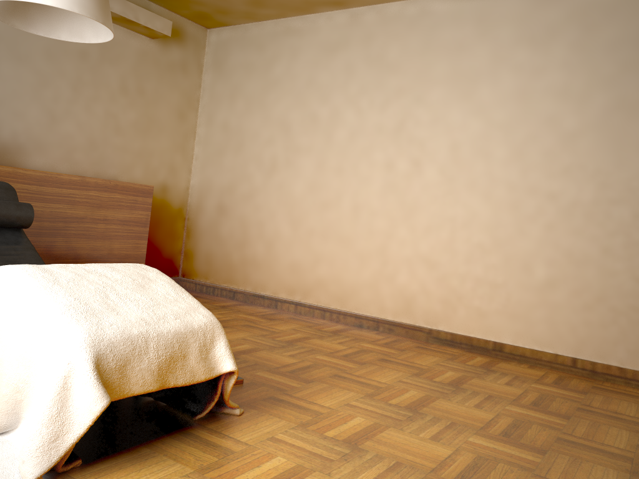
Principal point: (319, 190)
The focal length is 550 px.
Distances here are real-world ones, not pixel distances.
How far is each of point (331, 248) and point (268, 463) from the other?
2.63m

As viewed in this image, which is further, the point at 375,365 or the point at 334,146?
the point at 334,146

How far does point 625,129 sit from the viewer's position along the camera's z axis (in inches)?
129

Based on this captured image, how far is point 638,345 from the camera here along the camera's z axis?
313 centimetres

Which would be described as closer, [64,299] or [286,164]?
[64,299]

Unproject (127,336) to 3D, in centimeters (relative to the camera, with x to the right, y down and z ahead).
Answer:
(-58, 44, 167)

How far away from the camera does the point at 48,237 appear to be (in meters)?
3.62

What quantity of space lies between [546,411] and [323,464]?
1.30 m

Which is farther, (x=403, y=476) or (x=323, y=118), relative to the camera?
(x=323, y=118)

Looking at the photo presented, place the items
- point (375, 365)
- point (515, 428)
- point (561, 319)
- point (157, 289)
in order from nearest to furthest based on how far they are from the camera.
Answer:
point (157, 289)
point (515, 428)
point (375, 365)
point (561, 319)

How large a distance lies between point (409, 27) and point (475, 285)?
6.35 ft

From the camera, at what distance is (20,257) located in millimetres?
2593

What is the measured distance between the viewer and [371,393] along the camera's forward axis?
8.26 feet

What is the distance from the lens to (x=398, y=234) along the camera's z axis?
400 cm

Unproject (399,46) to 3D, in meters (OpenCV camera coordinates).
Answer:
(0.60, -1.08, 4.15)

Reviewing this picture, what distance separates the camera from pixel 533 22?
3.62 meters

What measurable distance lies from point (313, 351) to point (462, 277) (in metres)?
1.18

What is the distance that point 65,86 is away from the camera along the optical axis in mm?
4127

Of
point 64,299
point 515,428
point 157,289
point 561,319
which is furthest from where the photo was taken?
point 561,319

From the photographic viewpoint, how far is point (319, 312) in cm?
429

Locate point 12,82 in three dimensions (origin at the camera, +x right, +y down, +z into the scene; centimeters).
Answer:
(-212, -74, 380)

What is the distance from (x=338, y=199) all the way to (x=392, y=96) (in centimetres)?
89

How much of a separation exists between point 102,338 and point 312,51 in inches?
135
